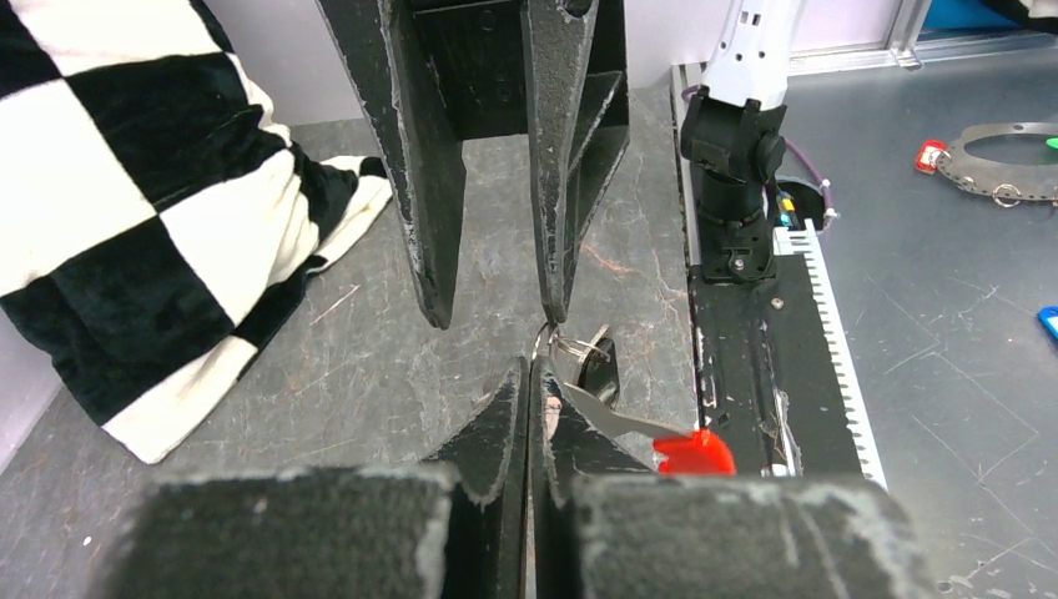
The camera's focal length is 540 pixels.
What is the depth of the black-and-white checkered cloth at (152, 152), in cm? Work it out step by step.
True span ≈ 32.9 cm
Edge pixels: (8, 314), (236, 59)
Apparent span = √((236 - 8)² + (314 - 59)²) = 342 px
Depth = focal length × true span / apparent span = 540 × 32.9 / 342 = 51.9 cm
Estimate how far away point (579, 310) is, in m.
0.550
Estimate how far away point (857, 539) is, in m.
0.031
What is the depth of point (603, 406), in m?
0.161
